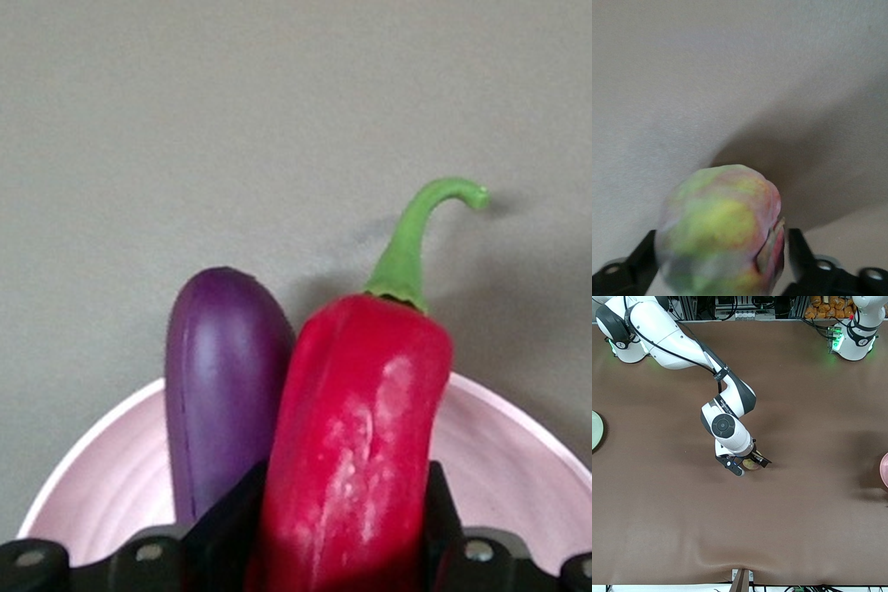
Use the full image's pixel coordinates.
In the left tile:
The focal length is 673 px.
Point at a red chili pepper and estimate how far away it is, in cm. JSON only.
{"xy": [346, 471], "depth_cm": 11.8}
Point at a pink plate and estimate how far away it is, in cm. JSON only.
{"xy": [520, 454], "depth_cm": 18.6}
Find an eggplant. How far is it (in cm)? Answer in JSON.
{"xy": [222, 385], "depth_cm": 15.2}
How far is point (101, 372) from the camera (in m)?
0.23
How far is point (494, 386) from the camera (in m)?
0.21
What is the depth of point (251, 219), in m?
0.22
